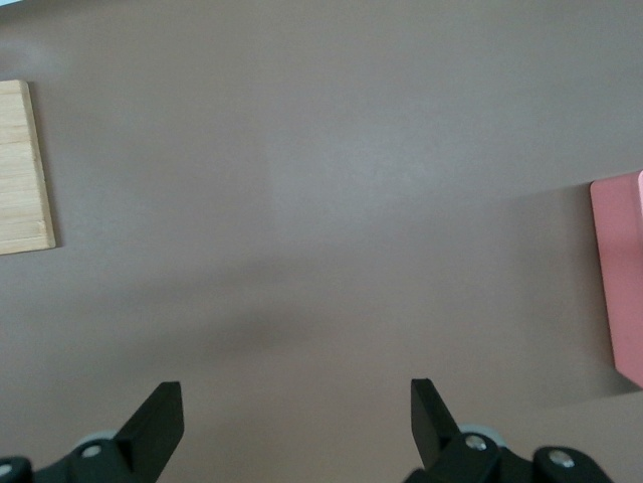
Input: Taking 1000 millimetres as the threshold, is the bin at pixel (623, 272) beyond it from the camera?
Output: No
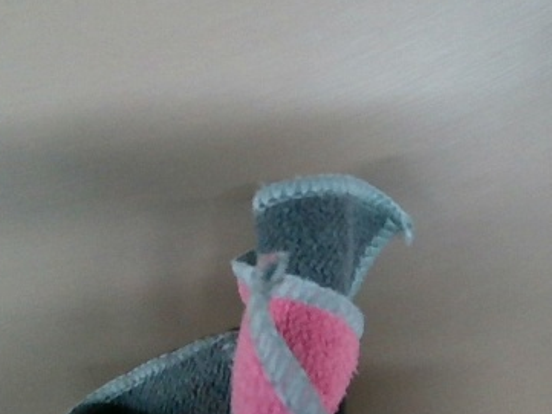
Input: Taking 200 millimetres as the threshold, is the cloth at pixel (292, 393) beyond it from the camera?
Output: No
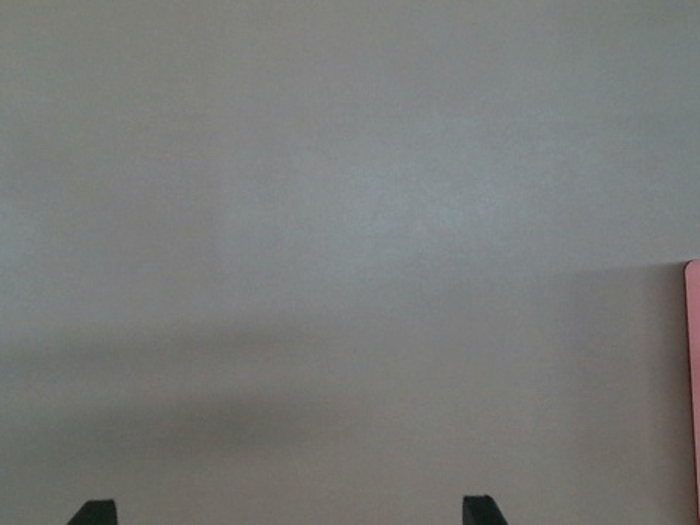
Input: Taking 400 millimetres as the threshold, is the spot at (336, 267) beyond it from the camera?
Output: Yes
